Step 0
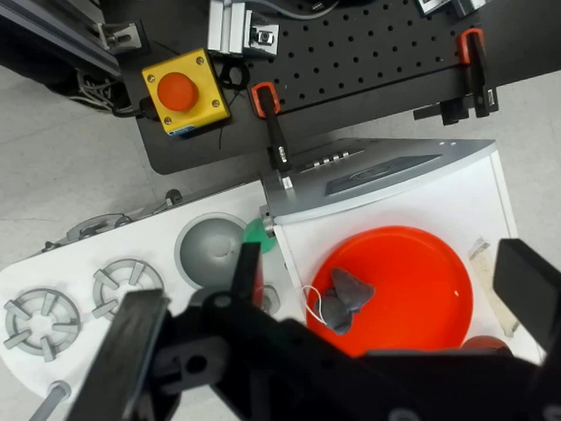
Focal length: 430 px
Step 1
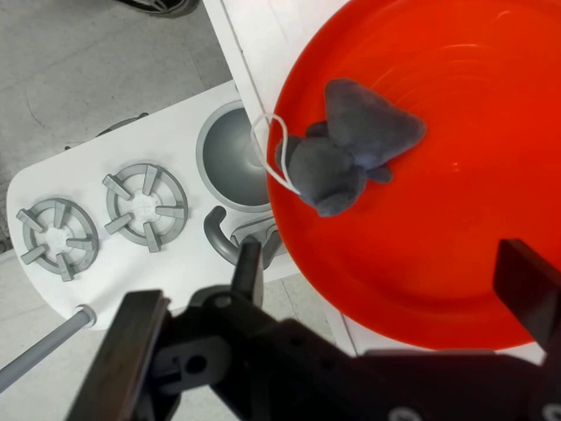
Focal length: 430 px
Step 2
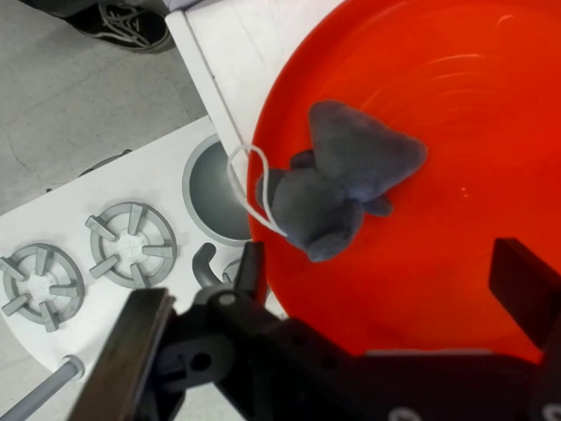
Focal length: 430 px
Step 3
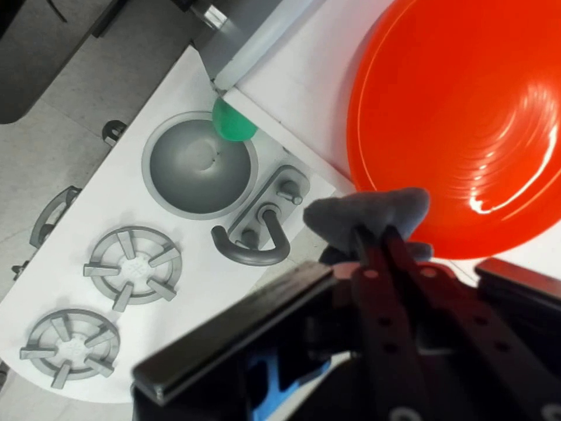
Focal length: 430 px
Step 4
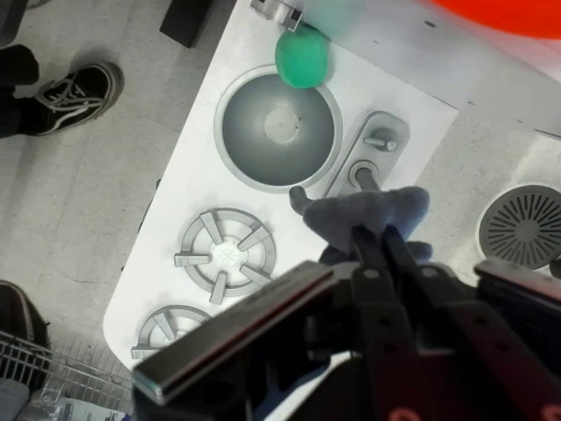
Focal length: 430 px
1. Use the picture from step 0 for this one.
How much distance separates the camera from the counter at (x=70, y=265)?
Its depth is about 0.821 m.
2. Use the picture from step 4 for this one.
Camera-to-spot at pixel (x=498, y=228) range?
About 1.020 m.
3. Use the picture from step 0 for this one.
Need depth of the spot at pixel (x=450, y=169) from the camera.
0.407 m.
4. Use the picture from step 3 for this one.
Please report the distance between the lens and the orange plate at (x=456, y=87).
It's about 0.246 m away.
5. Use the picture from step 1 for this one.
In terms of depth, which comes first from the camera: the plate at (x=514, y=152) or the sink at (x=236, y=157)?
Pretty sure it's the plate.
